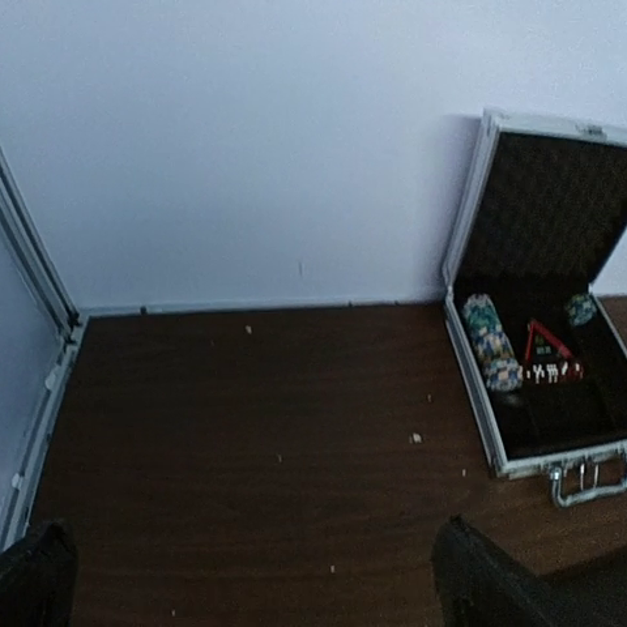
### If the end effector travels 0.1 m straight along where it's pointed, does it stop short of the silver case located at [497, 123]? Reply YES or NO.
YES

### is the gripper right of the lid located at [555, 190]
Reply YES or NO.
NO

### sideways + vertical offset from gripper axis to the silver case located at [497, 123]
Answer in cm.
19.1 cm right; 11.2 cm up

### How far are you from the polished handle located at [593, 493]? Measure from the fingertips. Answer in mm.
~386 mm

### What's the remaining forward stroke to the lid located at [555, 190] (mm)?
~291 mm

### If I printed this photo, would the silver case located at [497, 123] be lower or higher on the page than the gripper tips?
higher

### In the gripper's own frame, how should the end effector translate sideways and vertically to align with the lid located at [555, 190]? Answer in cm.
27.7 cm right; 6.4 cm up

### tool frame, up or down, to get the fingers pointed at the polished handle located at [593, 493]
down

